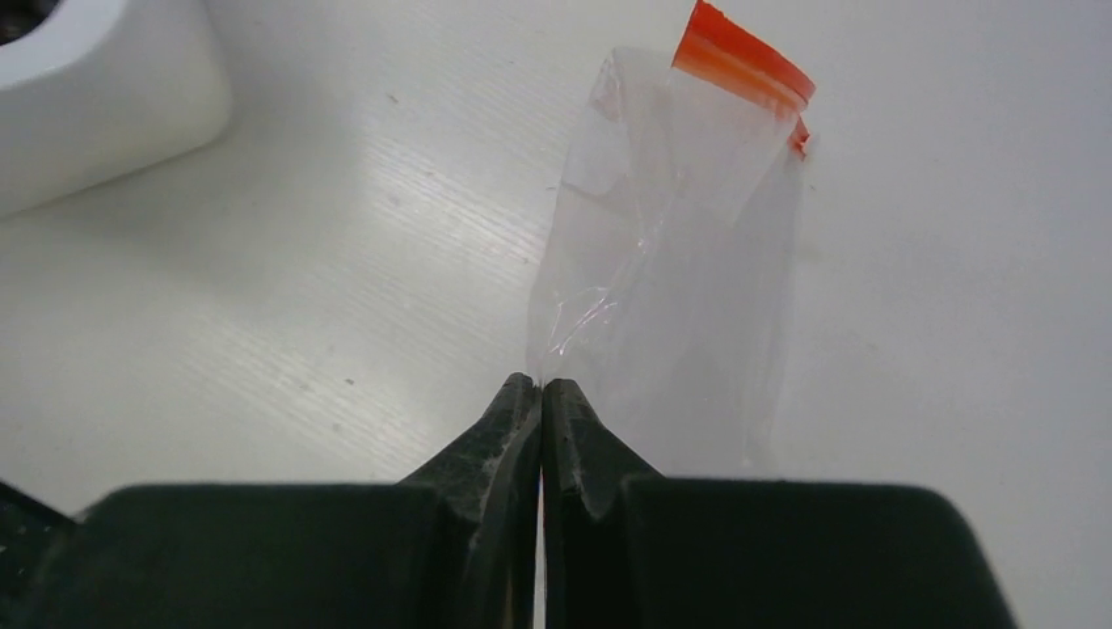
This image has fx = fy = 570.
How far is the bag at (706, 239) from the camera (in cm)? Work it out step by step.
Actual size ≈ 14.8 cm
Edges: (554, 222), (793, 249)
Apparent size = √((793 - 554)² + (249 - 222)²) = 241 px
Depth = focal length × actual size / apparent size = 570 × 14.8 / 241 = 35.0 cm
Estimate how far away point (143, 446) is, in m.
0.324
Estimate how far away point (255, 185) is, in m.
0.330
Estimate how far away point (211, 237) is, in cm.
32.7
